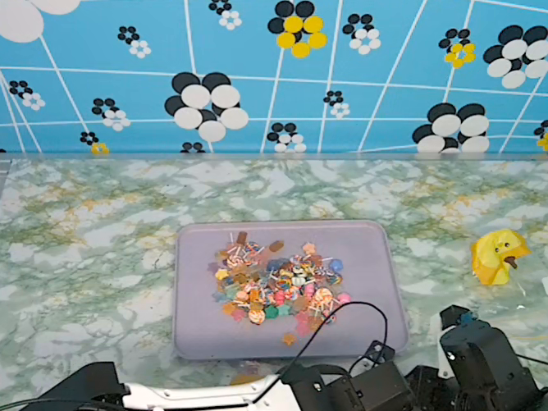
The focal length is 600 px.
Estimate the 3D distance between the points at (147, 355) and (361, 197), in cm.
50.7
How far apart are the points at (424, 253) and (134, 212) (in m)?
0.538
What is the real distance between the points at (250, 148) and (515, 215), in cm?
53.0
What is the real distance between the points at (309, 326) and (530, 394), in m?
0.403
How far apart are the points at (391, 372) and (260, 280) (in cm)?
41.0
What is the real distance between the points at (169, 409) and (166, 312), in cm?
51.8
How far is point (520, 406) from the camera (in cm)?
61.9
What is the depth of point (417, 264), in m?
1.066
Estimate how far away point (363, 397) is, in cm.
62.2
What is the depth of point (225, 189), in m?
1.179
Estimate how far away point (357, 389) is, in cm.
62.9
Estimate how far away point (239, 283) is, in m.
1.018
